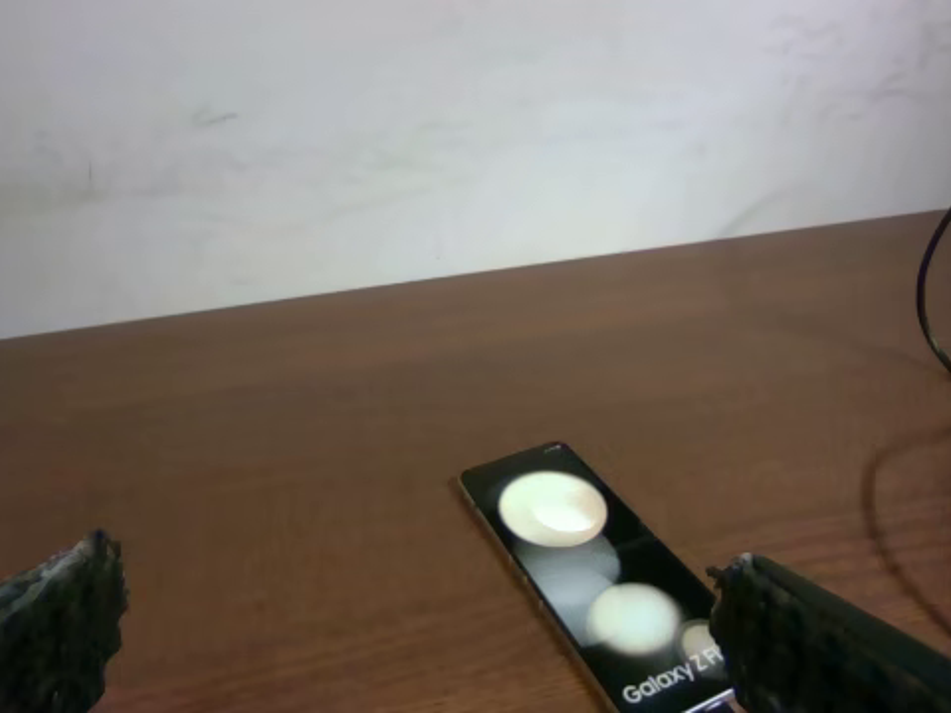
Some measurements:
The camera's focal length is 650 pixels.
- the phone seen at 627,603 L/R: Right.
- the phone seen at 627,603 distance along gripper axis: 13.8 centimetres.
